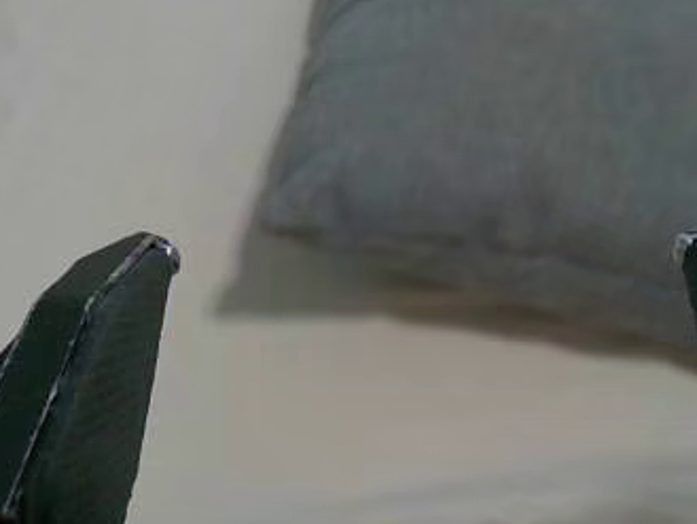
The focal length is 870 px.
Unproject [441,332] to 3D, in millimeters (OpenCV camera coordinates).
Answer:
(43, 32, 409)

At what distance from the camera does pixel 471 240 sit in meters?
0.337

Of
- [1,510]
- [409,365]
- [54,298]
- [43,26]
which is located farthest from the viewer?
[43,26]

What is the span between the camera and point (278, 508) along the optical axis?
1.198ft

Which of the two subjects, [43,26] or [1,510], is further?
[43,26]

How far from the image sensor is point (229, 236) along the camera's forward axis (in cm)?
43.6

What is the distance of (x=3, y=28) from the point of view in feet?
1.760

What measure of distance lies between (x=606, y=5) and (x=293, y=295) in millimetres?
198

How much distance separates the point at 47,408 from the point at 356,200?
0.845 ft

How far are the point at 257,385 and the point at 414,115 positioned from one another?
0.457ft

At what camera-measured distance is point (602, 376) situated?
40.3 cm

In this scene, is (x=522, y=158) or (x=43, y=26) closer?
(x=522, y=158)

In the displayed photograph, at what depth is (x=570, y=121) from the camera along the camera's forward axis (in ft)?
1.121

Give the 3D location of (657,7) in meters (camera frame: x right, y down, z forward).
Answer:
(0.142, -0.117, 0.385)

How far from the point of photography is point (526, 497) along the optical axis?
37.7 cm

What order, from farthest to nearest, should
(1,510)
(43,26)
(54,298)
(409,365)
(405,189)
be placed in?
1. (43,26)
2. (409,365)
3. (405,189)
4. (54,298)
5. (1,510)

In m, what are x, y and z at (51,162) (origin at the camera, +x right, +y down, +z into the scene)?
(-0.161, -0.054, 0.467)

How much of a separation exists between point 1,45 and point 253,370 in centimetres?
28.2

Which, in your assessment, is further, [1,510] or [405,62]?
[405,62]

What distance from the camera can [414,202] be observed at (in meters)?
0.329

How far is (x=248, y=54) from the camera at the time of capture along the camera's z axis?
1.707ft

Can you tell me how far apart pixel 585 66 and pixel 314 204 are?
131 millimetres

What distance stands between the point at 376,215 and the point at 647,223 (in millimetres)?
106
